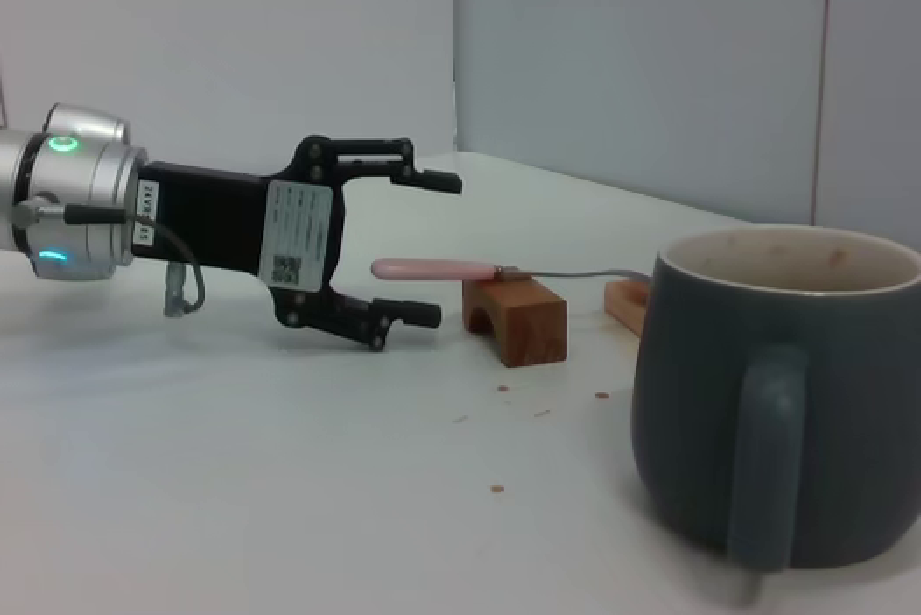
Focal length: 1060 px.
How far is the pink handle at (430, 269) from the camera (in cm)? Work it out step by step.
Real span ≈ 6.0 cm
Edge pixels: (372, 268), (496, 271)
Span in pixels = √((496 − 372)² + (271 − 268)²) = 124 px
Depth = focal length × real span / span in pixels = 1060 × 6.0 / 124 = 51.3 cm
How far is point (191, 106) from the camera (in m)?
0.90
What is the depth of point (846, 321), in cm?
29.4
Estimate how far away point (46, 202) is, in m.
0.47
